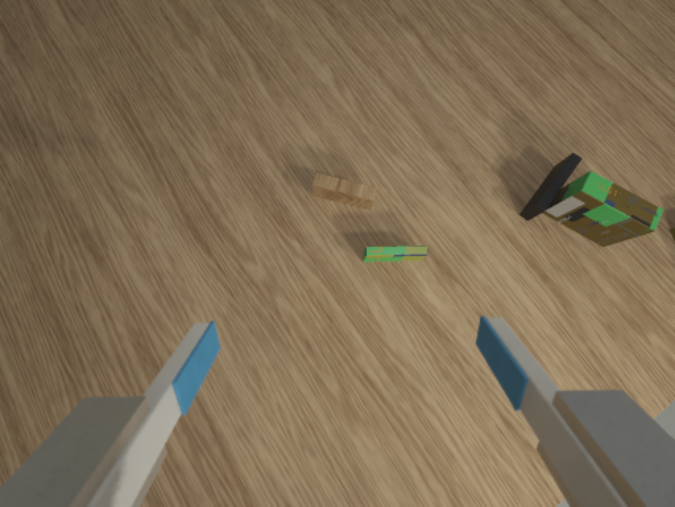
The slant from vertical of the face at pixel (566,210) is 0 degrees.
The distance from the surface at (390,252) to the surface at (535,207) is 18 cm.
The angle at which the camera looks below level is 76 degrees.
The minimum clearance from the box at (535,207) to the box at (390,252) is 14 cm.
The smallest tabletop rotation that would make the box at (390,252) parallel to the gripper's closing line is 1 degree.
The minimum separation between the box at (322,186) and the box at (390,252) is 5 cm.
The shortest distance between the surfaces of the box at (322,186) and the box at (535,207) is 18 cm.
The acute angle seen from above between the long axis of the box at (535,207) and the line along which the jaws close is 49 degrees.
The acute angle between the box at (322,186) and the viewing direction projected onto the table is 79 degrees.
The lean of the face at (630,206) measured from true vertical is 90 degrees.
